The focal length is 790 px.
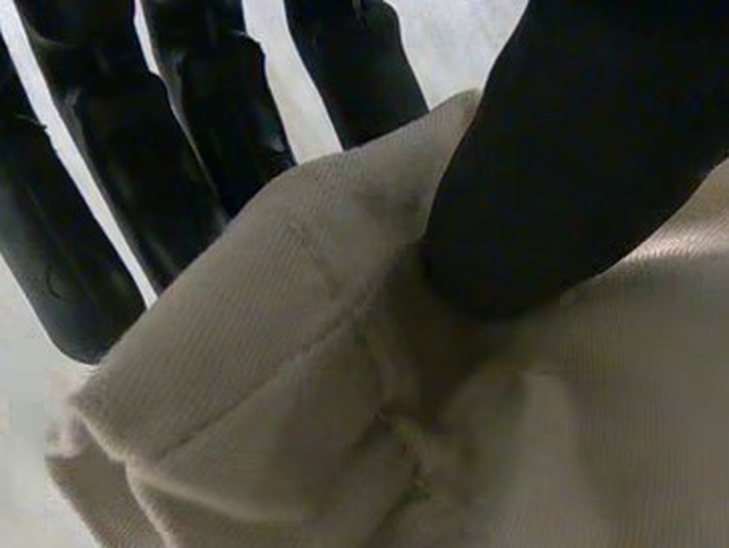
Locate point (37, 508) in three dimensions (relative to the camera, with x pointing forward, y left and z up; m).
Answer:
(0.575, 0.251, -0.179)

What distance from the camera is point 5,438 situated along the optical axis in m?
0.579

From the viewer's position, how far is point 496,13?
2.507 ft

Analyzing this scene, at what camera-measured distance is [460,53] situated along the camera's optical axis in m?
0.745

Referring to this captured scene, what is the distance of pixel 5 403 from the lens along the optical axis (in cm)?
58.3

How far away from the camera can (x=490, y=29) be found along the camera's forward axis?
0.761 meters

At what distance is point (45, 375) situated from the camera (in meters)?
0.595

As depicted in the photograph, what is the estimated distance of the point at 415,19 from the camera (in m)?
0.740

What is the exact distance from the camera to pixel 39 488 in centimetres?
57.8

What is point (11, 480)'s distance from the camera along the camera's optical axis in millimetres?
574
